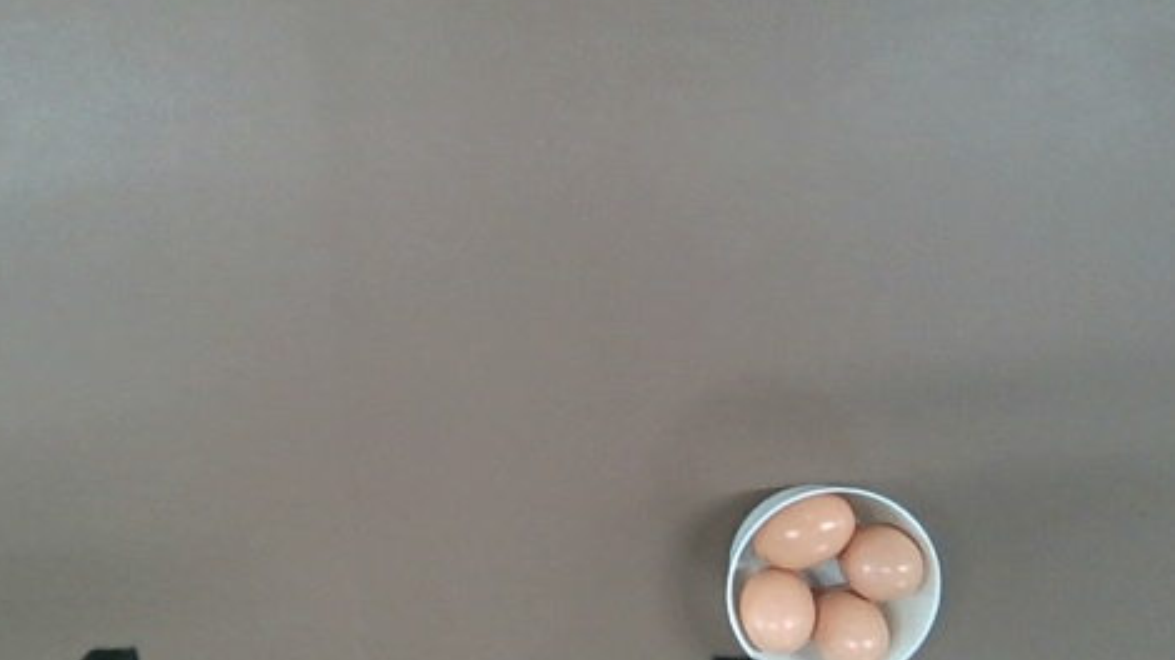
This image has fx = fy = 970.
Measured across, the egg at column 803, row 533 comes to 3.6 centimeters.
Along its longest axis, the egg at column 803, row 533 measures 5.7 centimeters.
The distance from the camera to the bowl comes out to 54.9 centimeters.
In this image, the depth of the egg at column 803, row 533 is roughly 53.9 centimeters.
